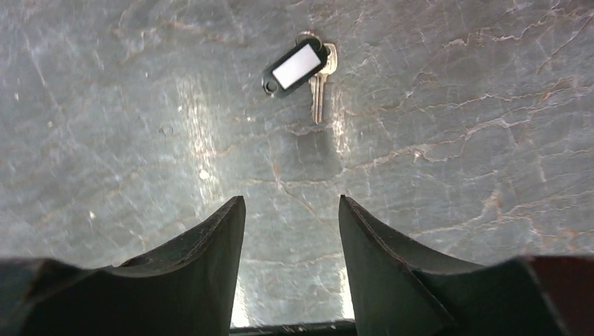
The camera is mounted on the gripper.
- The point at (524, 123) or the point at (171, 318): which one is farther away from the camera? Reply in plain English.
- The point at (524, 123) is the farther one.
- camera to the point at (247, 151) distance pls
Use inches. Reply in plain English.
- I'd estimate 8.6 in.
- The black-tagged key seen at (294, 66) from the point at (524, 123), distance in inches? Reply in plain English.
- Around 6.6 in, point to point.
